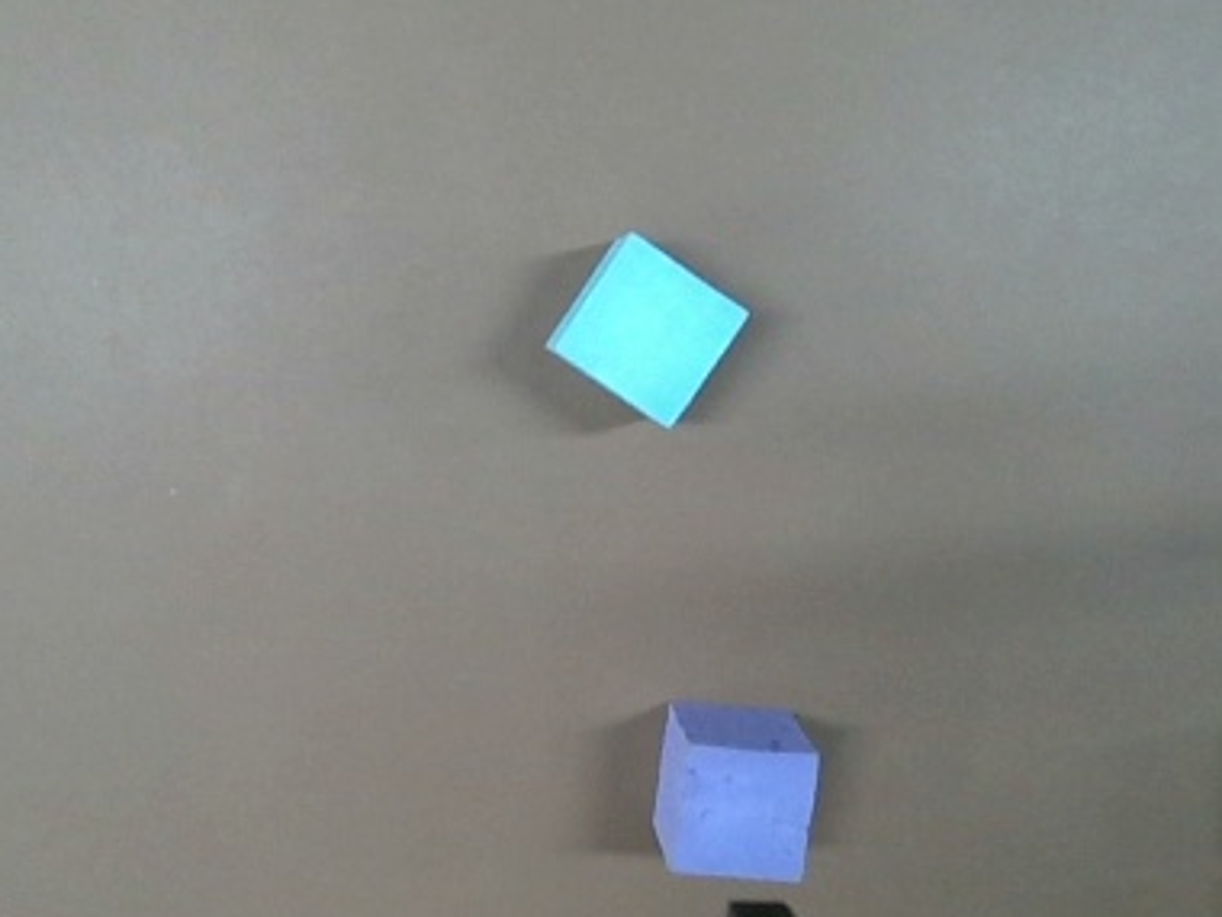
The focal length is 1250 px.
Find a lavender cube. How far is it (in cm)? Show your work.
Location: (738, 780)
Endpoints: (728, 878), (744, 708)
Apparent size = sqrt((744 - 728)**2 + (878 - 708)**2) = 171 px
Physical size ~ 7.8 cm
Distance = focal length * physical size / apparent size = 1250 * 7.8 / 171 = 57.0 cm
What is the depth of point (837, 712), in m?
0.61
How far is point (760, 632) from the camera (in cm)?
60.2
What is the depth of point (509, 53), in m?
0.57
